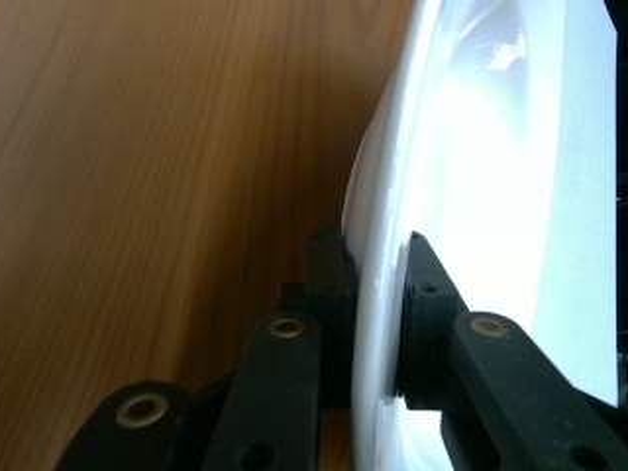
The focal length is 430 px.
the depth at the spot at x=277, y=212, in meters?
0.148 meters, roughly.
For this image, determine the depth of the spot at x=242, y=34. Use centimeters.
Roughly 14.3 centimeters from the viewpoint.
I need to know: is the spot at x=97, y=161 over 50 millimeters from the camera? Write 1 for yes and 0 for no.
1
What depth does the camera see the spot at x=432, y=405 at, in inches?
Looks like 3.1 inches.
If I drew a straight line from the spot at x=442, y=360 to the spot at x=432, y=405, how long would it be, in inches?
Roughly 0.4 inches.
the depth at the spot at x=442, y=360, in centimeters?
About 7.6 centimeters from the camera.
